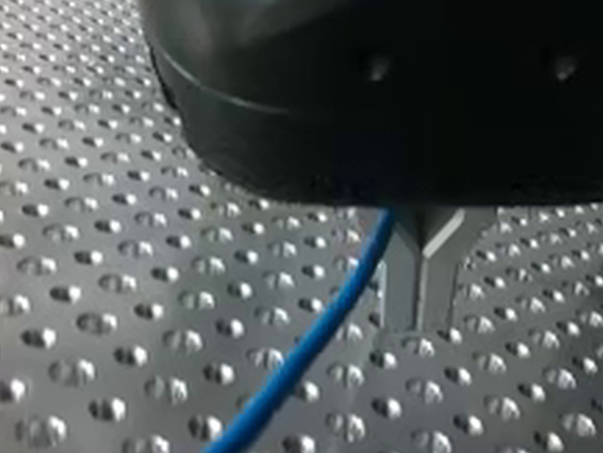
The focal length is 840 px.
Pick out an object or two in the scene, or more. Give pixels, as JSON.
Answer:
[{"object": "blue cable", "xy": [259, 409]}]

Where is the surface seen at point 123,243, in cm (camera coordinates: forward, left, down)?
(23.8, 4.9, 0.5)

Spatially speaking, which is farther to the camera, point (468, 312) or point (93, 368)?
point (468, 312)

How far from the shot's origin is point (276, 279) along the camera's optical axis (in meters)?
0.241

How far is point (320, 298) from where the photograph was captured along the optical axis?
0.234 m

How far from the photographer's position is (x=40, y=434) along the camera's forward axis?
0.538 feet

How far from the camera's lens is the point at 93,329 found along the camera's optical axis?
0.661 ft

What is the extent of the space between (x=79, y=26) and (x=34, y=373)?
28.5 cm

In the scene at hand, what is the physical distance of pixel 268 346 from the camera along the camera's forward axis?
20.7cm

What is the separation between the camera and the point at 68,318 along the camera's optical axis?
199 millimetres

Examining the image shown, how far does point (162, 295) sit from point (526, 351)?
4.02 inches

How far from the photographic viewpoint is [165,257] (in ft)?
0.775

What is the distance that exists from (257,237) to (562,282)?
0.106m

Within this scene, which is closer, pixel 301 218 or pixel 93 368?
pixel 93 368

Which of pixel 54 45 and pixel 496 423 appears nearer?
pixel 496 423

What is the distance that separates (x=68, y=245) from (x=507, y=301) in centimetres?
13.0

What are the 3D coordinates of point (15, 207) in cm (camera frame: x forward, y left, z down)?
(24.3, 8.0, -0.5)

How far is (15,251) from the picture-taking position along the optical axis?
0.221m
